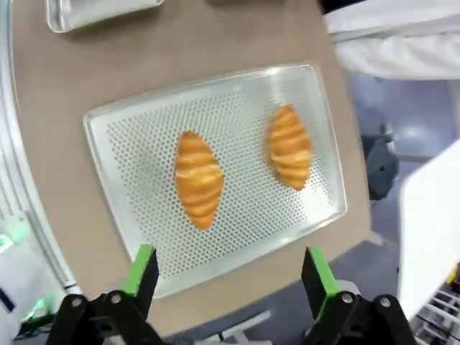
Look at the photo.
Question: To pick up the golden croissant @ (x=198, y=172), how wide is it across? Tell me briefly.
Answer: I'd estimate 7 centimeters.

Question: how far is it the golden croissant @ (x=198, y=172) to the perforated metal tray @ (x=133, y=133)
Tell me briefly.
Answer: It comes to 12 centimeters.

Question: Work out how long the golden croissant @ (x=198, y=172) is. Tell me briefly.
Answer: That's around 13 centimeters.

